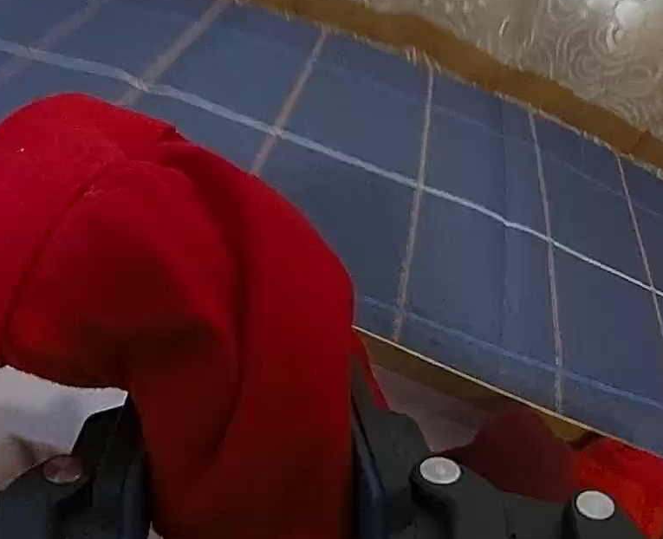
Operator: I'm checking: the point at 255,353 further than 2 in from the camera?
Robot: Yes
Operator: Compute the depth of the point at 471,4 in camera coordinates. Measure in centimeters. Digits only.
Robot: 35.5
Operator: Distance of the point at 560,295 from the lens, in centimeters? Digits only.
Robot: 28.4
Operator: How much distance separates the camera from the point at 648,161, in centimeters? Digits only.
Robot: 40.3
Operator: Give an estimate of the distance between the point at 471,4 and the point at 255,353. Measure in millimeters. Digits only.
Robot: 364
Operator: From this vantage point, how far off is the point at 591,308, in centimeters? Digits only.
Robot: 28.4
